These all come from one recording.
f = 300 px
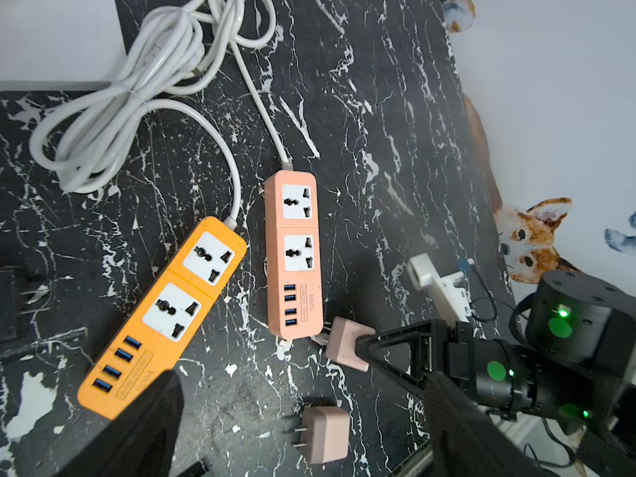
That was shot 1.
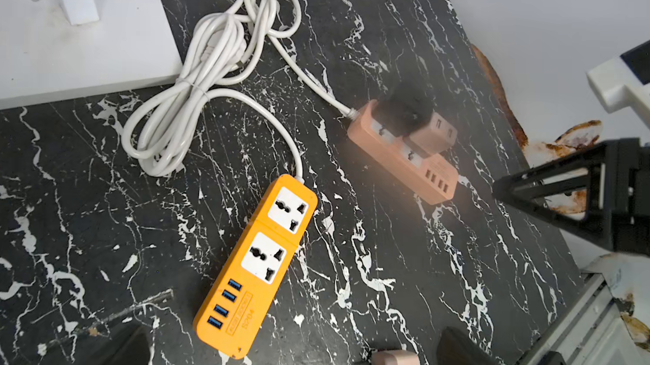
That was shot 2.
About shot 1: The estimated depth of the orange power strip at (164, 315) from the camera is 240 mm.
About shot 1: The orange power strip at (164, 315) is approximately 48 mm in width.
